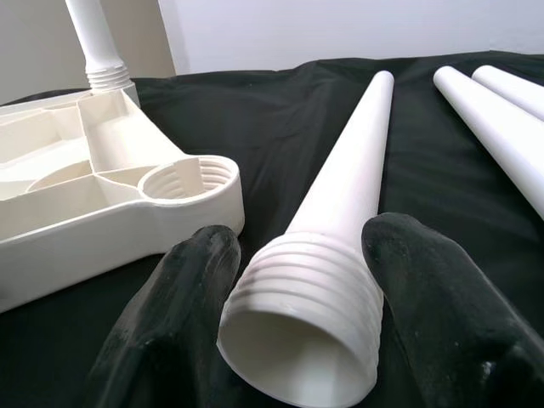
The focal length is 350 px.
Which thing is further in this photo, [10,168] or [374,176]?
[10,168]

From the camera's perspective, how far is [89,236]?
16.3 cm

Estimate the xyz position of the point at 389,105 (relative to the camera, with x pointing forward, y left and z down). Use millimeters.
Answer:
(336, -116, -92)

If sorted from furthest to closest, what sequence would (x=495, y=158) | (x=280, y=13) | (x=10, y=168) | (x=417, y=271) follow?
1. (x=280, y=13)
2. (x=10, y=168)
3. (x=495, y=158)
4. (x=417, y=271)

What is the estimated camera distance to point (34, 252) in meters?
0.154

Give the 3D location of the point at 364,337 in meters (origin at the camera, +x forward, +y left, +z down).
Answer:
(0.095, -0.026, 0.038)

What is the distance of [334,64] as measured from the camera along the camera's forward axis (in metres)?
0.501

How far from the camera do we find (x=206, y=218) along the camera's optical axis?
17.5cm

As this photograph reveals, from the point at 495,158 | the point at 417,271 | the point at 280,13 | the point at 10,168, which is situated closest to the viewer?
the point at 417,271

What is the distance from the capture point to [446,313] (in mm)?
60

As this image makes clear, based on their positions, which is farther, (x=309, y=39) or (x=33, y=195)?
(x=309, y=39)

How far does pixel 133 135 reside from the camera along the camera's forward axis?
346 mm

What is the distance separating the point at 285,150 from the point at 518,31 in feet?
1.360

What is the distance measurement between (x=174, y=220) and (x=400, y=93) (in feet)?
1.102

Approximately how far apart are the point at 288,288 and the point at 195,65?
64.5cm

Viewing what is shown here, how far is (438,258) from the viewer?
6.8 centimetres

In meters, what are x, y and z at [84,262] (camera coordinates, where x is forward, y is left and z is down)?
(0.170, 0.093, 0.031)

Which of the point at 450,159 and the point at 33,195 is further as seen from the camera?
the point at 450,159

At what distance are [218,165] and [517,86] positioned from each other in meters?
0.277

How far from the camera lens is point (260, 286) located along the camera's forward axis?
0.332 ft

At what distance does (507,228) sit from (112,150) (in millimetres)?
311

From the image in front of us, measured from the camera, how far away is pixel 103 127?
38.0cm

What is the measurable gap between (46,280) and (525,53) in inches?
23.76
